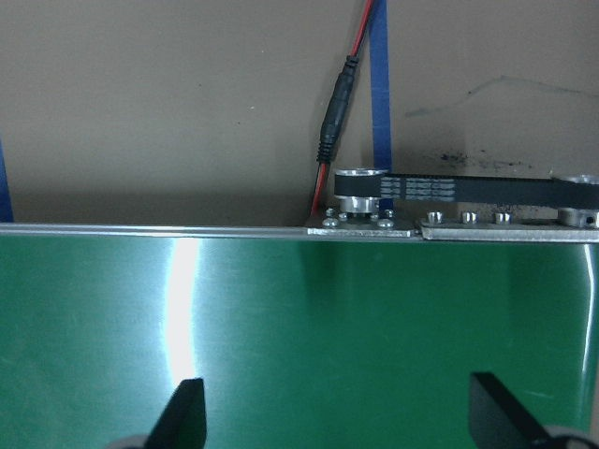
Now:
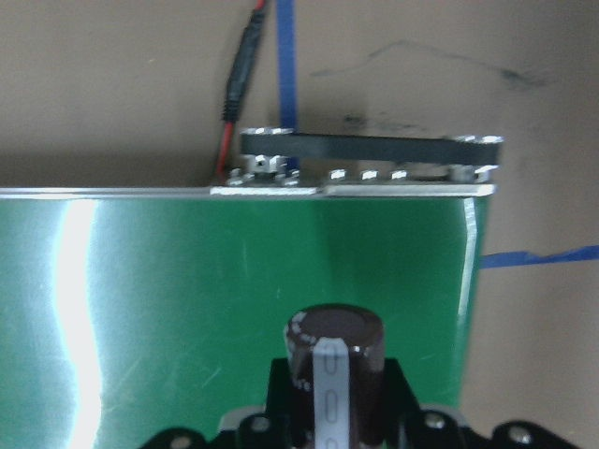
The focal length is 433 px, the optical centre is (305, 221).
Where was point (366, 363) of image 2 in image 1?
moved
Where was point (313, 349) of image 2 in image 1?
moved
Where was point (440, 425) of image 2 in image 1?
on the gripper
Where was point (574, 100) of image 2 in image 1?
out of view
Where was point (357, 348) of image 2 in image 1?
moved
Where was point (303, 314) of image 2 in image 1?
moved
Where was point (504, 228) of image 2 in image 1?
out of view
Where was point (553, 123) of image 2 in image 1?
out of view
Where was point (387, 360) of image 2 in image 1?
on the gripper
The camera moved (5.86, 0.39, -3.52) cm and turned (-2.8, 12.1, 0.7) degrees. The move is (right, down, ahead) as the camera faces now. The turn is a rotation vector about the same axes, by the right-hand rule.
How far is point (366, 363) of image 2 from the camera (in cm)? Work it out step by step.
Match in image 1: it moved, so can't triangulate
Depth ≈ 13.0 cm
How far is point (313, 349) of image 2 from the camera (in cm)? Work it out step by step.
Match in image 1: it moved, so can't triangulate
Depth ≈ 12.9 cm
